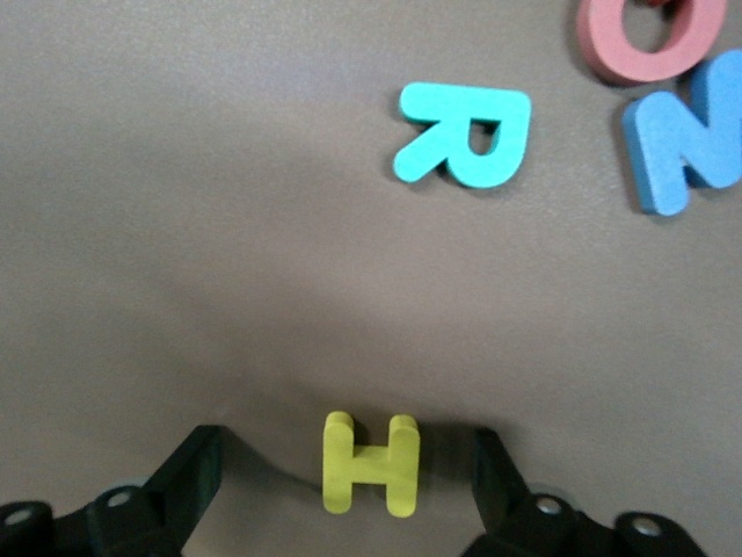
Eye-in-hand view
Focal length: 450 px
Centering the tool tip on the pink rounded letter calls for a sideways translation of 7.3 centimetres right.
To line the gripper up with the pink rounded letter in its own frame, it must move 12.1 centimetres up.
